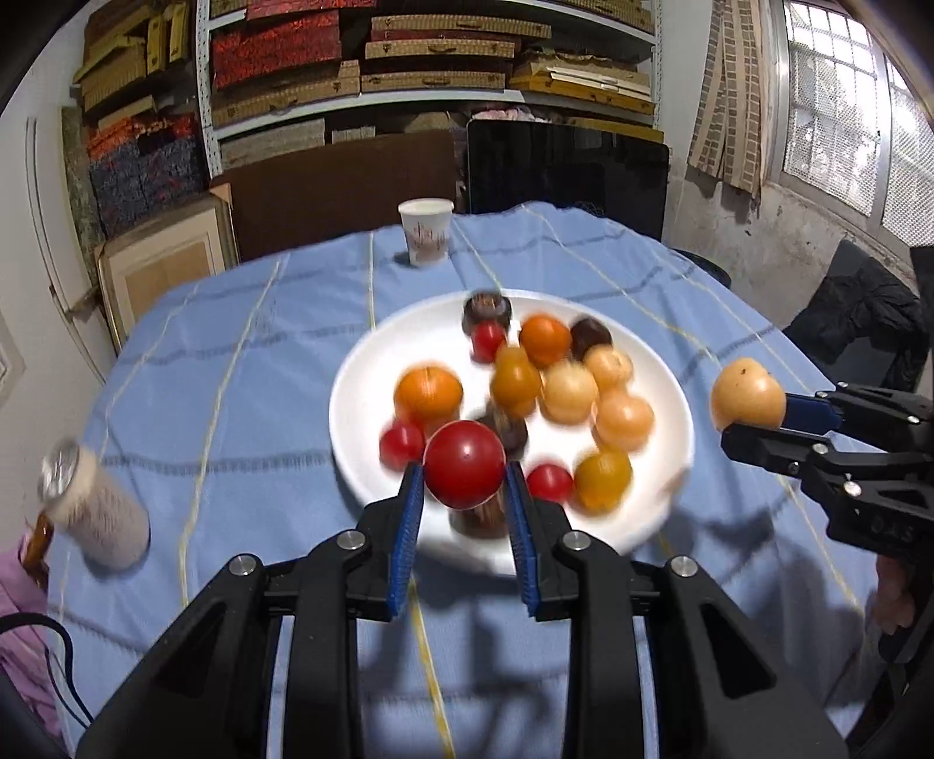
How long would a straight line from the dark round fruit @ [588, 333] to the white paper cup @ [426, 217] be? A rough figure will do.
Looks like 263 millimetres.
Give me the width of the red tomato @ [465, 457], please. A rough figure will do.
roughly 27 millimetres
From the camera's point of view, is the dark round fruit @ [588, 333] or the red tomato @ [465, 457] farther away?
The dark round fruit is farther.
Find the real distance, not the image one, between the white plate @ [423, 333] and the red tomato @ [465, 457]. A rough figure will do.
About 213 millimetres apart.
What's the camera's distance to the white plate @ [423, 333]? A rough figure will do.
Roughly 313 millimetres from the viewpoint.
